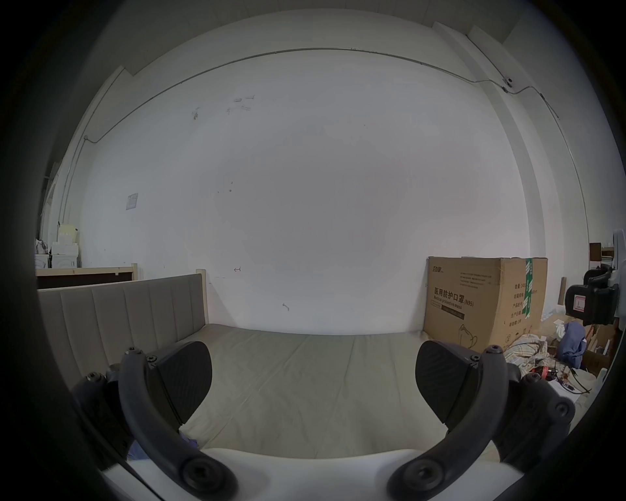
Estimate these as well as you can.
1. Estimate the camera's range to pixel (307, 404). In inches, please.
18.4 inches.
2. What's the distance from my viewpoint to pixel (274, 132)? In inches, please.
45.7 inches.
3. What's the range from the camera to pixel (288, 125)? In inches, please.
45.5 inches.
